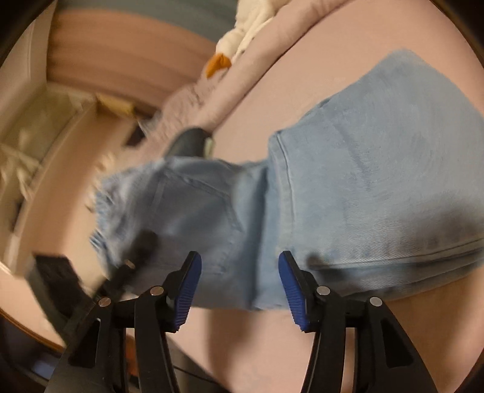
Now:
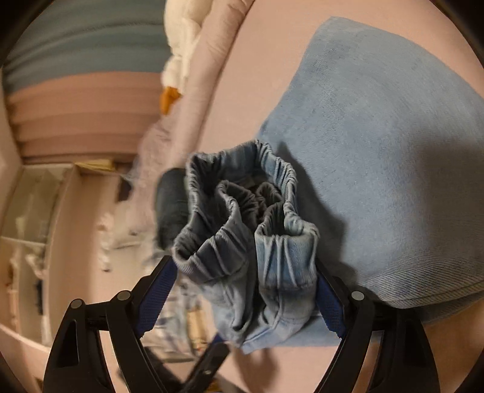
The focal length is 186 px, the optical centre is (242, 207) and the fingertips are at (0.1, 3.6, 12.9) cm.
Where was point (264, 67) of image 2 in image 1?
[328, 63]
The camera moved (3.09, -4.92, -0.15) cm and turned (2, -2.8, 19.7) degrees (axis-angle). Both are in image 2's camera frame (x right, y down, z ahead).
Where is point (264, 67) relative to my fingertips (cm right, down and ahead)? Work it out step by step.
In image 1: (328, 63)
Lens distortion: too large to triangulate
Estimated depth ~ 19.9 cm
Right of the camera ~ 3.0 cm
Down from the camera ~ -19.2 cm
From the fingertips = (right, down, depth) - fingertips = (3.0, -19.2, 19.9) - (0.1, 3.6, 12.9) = (2.9, -22.8, 7.0) cm
Between the fingers? no
